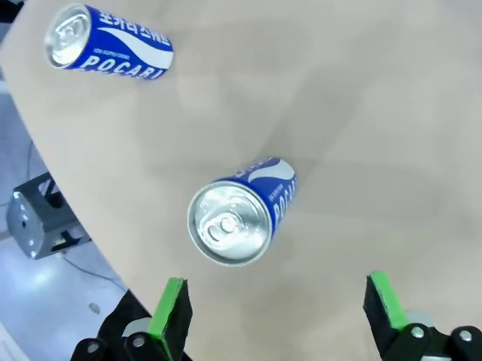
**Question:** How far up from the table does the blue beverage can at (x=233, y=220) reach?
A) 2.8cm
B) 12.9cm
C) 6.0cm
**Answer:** B

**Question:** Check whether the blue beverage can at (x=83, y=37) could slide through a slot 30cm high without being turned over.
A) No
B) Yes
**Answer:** B

